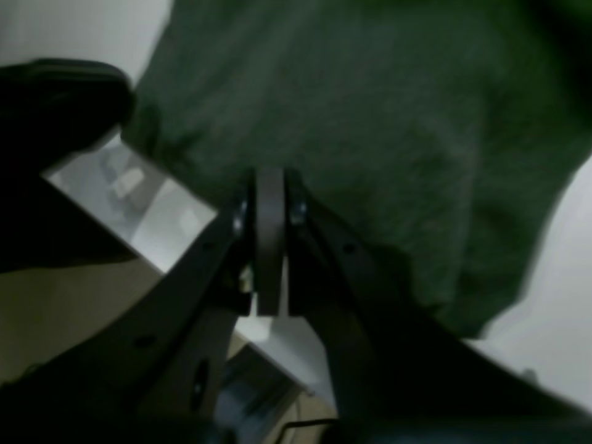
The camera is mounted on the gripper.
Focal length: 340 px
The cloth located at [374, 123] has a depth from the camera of 166 millimetres.
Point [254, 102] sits 189 millimetres from the camera.
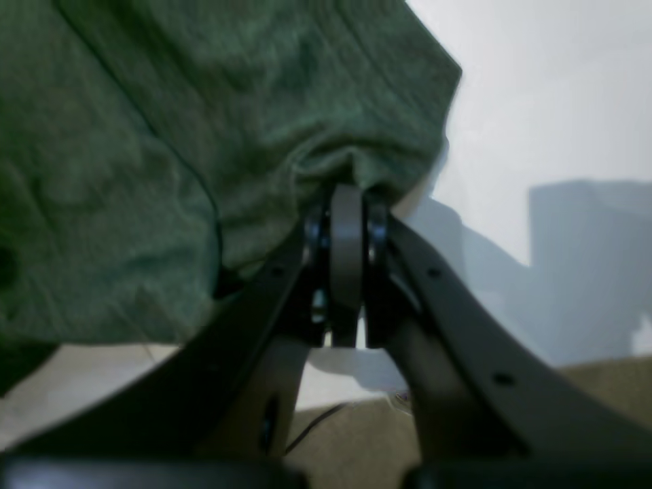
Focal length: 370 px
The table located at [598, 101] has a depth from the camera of 99 millimetres.
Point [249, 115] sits 129 millimetres from the camera.
